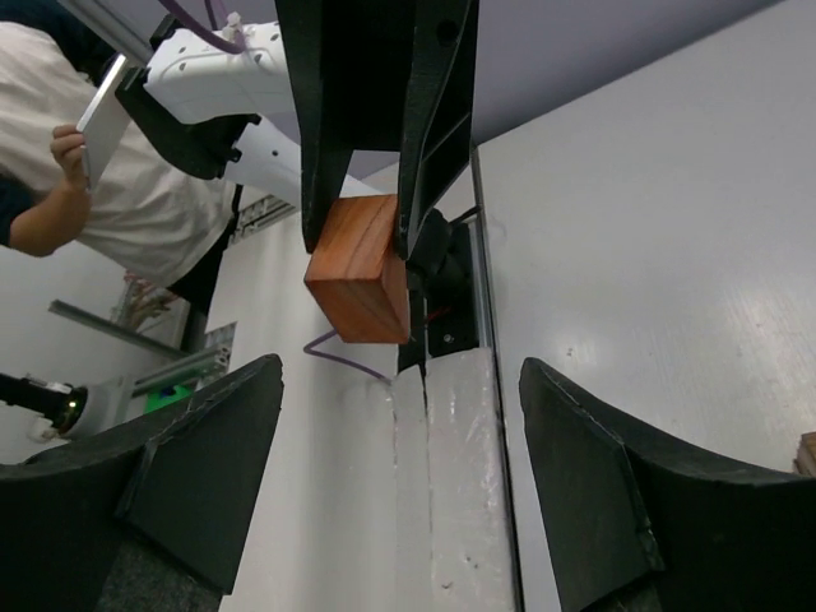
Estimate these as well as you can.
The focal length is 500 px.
Compute the distance between the fingertips and the block located at (355, 279). (in centimeters) No need to be exact. It's 4 centimeters.
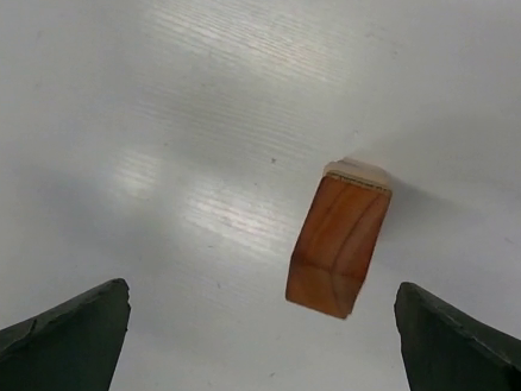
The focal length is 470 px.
Compute the distance between the fingertips and the block located at (334, 247). (in centimeters) No need to be exact. It's 7 centimeters.
